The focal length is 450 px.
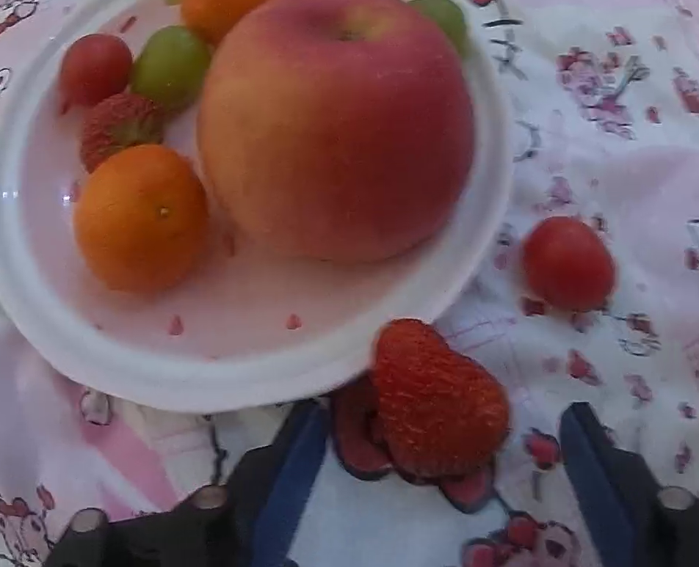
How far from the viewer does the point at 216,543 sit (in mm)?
69

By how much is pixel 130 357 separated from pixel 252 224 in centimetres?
5.2

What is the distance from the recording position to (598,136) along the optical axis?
0.165 meters

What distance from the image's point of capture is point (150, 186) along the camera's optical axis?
0.115m

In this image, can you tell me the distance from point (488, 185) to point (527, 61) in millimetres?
84

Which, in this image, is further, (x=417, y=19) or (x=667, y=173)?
(x=667, y=173)

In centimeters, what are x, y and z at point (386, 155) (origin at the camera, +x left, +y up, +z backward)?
(-0.8, 2.9, -9.8)

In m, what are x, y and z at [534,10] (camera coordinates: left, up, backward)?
(-0.082, 0.133, -0.175)

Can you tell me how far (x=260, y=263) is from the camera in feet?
0.481

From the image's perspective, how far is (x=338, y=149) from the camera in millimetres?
95

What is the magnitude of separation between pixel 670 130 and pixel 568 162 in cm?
7.6

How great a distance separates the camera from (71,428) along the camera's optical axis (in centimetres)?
12.0

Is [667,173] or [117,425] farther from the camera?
[667,173]

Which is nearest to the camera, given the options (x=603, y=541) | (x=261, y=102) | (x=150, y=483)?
(x=603, y=541)

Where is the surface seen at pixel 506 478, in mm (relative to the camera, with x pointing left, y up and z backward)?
(-45, -59, -120)

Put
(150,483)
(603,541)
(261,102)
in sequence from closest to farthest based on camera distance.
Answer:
(603,541), (261,102), (150,483)

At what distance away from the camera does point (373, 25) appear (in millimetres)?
99

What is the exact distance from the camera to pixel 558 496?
11.7cm

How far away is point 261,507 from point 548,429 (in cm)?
9.4

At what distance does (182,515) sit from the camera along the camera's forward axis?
72 mm

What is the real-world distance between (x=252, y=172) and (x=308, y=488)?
0.246 ft

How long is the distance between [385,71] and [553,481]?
0.124 meters

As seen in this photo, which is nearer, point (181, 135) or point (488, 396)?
point (488, 396)
